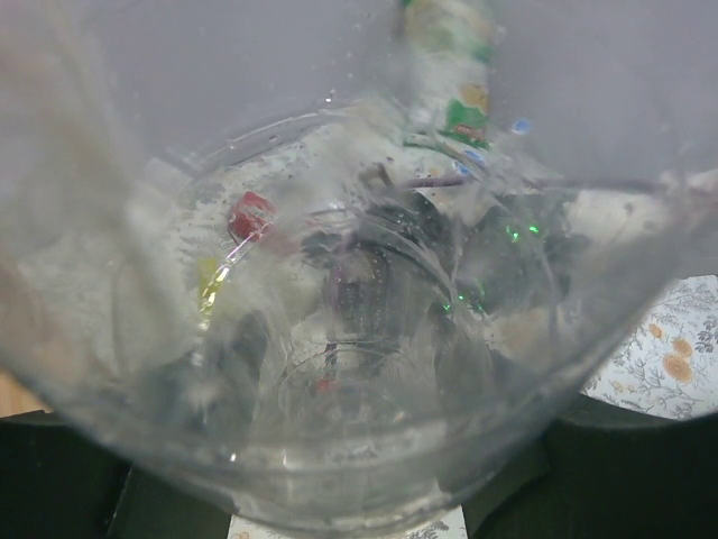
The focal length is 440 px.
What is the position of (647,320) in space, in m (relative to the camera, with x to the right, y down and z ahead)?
(0.427, 0.067, 0.625)

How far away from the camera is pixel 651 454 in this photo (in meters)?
0.031

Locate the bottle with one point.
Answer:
[360,337]

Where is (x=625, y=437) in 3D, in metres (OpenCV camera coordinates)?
(0.021, 0.012, 0.033)

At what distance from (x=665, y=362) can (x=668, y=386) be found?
0.125 ft

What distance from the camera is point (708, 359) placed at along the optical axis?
0.601 meters

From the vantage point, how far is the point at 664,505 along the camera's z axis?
0.096 feet

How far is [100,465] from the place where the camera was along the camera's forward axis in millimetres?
31

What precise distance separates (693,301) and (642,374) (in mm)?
192

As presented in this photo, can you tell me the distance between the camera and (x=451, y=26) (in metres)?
0.714

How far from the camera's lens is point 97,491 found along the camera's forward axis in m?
0.030

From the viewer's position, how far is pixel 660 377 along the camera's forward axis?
1.870 feet

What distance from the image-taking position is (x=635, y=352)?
589 mm

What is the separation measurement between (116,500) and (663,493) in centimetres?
3.7
